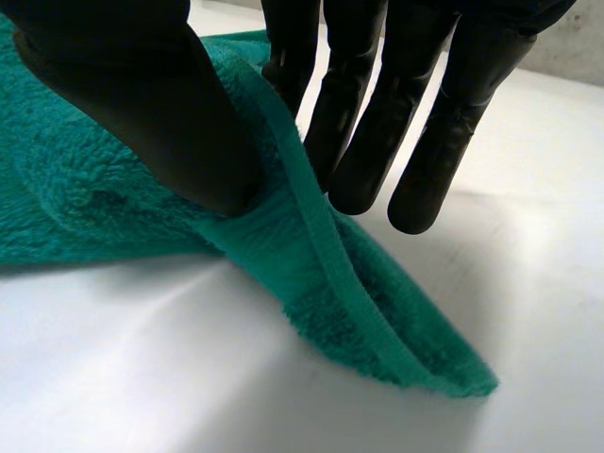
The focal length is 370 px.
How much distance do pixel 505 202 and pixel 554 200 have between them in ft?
0.109

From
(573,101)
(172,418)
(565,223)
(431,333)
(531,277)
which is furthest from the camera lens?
(573,101)

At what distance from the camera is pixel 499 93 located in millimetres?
397

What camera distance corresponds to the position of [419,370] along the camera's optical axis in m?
0.107

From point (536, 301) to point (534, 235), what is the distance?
0.048m

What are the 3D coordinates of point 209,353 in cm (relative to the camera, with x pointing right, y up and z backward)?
(-2.7, -3.9, -11.1)

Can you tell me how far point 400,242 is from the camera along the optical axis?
16.0 cm

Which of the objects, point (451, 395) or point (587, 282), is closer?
point (451, 395)

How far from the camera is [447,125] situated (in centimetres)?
11.6

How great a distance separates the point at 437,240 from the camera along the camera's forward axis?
0.164 metres

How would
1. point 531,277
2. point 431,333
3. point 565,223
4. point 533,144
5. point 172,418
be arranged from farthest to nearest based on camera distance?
point 533,144 > point 565,223 > point 531,277 > point 431,333 > point 172,418

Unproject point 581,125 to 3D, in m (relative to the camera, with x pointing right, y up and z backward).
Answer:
(0.258, 0.090, -0.336)

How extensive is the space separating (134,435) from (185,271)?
0.054m

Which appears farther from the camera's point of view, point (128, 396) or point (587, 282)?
point (587, 282)

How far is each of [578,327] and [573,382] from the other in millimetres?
26

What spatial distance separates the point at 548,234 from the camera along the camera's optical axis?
17.6 centimetres

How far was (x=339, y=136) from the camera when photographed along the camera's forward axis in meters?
0.137

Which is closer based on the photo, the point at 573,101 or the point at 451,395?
the point at 451,395

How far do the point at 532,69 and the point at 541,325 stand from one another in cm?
58.9

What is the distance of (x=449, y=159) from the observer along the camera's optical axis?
11.7 centimetres

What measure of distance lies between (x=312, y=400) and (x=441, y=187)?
7.5 centimetres

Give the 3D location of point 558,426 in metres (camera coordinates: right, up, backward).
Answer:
(0.071, -0.055, -0.100)

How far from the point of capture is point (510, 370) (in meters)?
0.113
